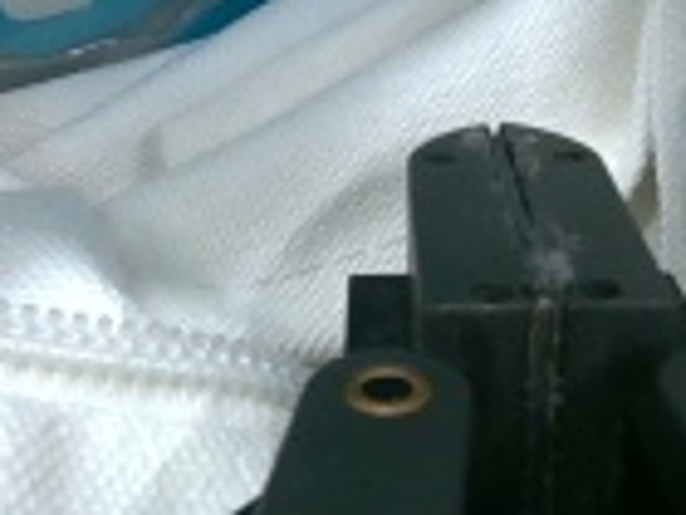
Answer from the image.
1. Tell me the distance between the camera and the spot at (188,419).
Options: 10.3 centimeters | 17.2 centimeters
10.3 centimeters
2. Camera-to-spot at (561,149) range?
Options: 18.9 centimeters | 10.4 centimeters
10.4 centimeters
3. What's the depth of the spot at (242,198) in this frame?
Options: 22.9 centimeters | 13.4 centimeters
13.4 centimeters
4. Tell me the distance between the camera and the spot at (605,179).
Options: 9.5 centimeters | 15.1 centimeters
9.5 centimeters
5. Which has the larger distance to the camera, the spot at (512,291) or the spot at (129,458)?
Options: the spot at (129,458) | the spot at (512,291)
the spot at (129,458)
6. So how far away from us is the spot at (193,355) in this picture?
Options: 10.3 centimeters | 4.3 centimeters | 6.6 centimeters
10.3 centimeters
